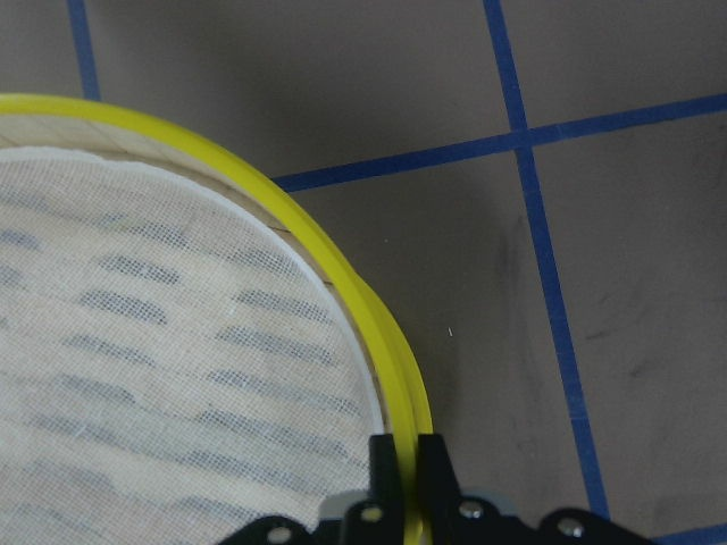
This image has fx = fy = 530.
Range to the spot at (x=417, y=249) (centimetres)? Close to 29.8 cm.
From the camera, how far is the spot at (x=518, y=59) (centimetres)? It's roughly 30.4 cm from the lens.
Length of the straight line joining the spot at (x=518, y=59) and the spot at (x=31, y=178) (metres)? Roughly 0.254 m in a straight line.
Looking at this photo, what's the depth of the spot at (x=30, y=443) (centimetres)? 22.1 cm.
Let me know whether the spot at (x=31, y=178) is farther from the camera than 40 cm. No
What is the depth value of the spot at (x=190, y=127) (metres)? That's 0.303 m.
